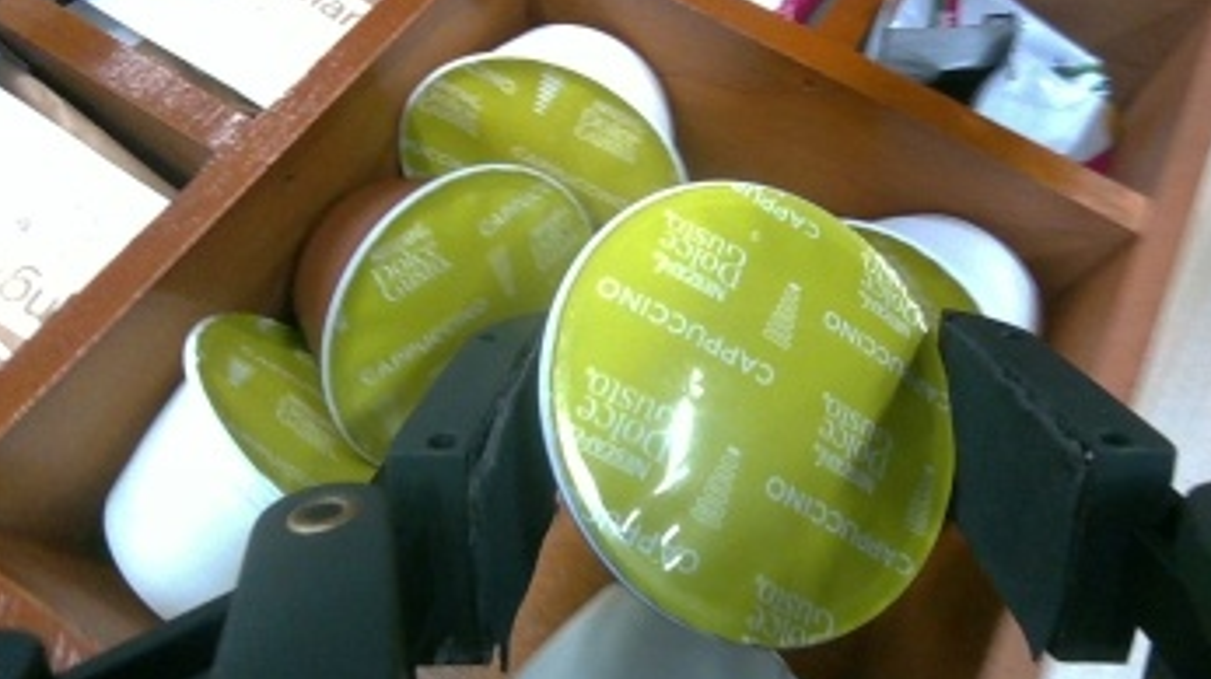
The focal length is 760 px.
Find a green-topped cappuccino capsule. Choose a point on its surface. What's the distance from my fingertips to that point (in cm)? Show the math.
Where the fingertips would meet: at (737, 372), depth ≈ 11.4 cm
Green-topped cappuccino capsule: at (747, 414), depth ≈ 7.9 cm
Forward = object depth - fingertip depth = 7.9 - 11.4 = -3.5 cm
Right of the fingertips ≈ -0.2 cm
Down from the fingertips ≈ 0.2 cm
Total distance = √(forward² + right² + down²) = √((-3.5)² + (-0.2)² + 0.2²) = 3.5 cm
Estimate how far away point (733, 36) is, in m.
0.131
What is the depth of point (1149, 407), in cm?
16.1
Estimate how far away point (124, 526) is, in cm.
9.9
